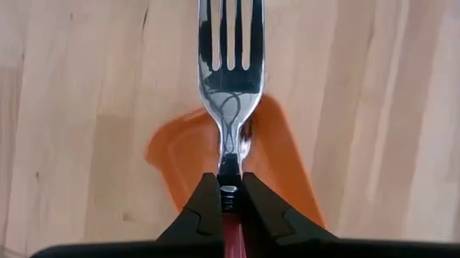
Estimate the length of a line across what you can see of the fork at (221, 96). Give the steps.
Real size ≈ 2.4 cm
Opposite edges: (200, 96), (260, 96)
Size in pixels = 260 - 200 = 60 px
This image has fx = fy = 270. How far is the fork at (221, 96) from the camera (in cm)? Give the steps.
Distance from the camera = focal length * real size / size in pixels = 270 * 2.4 / 60 = 10.8 cm
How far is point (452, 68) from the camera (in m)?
0.356
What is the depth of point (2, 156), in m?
0.328
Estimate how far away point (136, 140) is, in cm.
33.7
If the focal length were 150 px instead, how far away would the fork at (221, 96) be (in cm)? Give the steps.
Distance from the camera = focal length * real size / size in pixels = 150 * 2.4 / 60 = 6.0 cm
